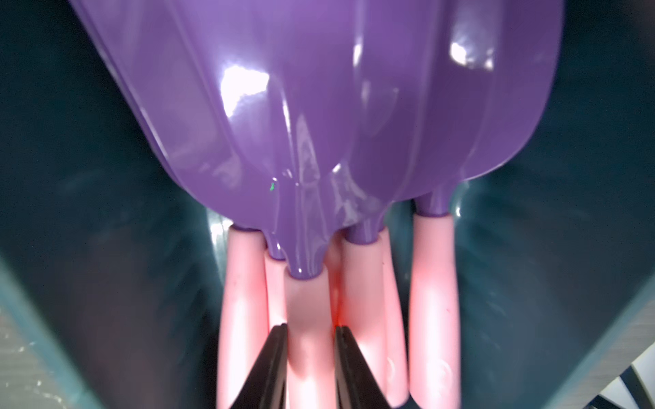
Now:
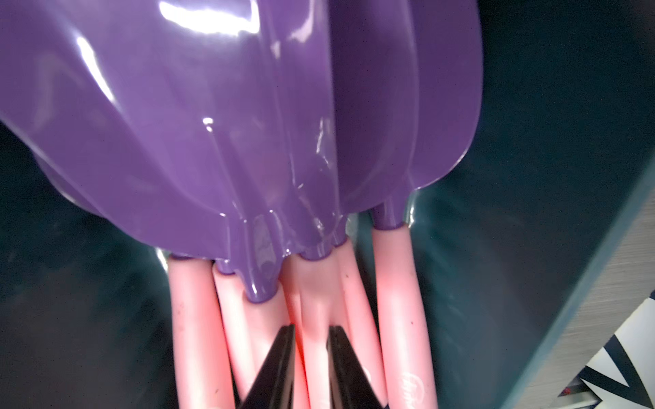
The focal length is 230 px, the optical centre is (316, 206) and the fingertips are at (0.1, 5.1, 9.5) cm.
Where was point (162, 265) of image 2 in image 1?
[209, 231]
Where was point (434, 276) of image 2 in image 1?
[473, 273]
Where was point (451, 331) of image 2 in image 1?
[487, 329]
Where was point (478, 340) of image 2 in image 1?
[519, 338]
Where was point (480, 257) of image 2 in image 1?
[531, 254]
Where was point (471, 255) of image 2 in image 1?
[521, 251]
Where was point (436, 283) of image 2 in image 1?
[474, 280]
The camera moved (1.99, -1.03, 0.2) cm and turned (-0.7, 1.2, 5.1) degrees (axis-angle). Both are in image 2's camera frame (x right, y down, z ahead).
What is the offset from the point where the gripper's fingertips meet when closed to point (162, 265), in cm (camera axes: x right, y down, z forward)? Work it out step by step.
Match in image 1: (209, 231)
Lens distortion: small
With the camera's turn undone = (209, 231) rotated by (0.7, -1.2, -5.1) degrees = (206, 238)
Parallax in x = 206 - 162 = 44 px
Pixels from centre = 206 - 316 = -110 px
Depth = (focal length * move right - pixels from centre * move ahead) / parallax = (230 * 1.99 - (-110) * 0.2) / 44 = (457.7 - (-22)) / 44 = 479.7 / 44 = 10.9 cm
Right of the camera ≈ -7.3 cm
Down from the camera ≈ 2.6 cm
From the fingertips = (right, down, depth) - fingertips = (-7.3, 2.6, 10.9) - (0.1, 5.1, 9.5) = (-7.4, -2.5, 1.4) cm
Would closing now pinch that exact spot? no
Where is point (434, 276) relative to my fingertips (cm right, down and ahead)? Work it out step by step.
Match in image 1: (473, 273)
Lens distortion: small
With the camera's turn undone = (473, 273) rotated by (0.7, -1.2, -5.1) degrees = (471, 255)
Parallax in x = 471 - 434 = 37 px
Pixels from centre = 471 - 316 = 155 px
Depth = (focal length * move right - pixels from centre * move ahead) / parallax = (230 * 1.99 - 155 * 0.2) / 37 = (457.7 - 31) / 37 = 426.7 / 37 = 11.5 cm
Right of the camera ≈ 5.9 cm
Down from the camera ≈ 3.3 cm
From the fingertips = (right, down, depth) - fingertips = (5.9, 3.3, 11.5) - (0.1, 5.1, 9.5) = (5.8, -1.8, 2.0) cm
Would closing now pinch that exact spot? no
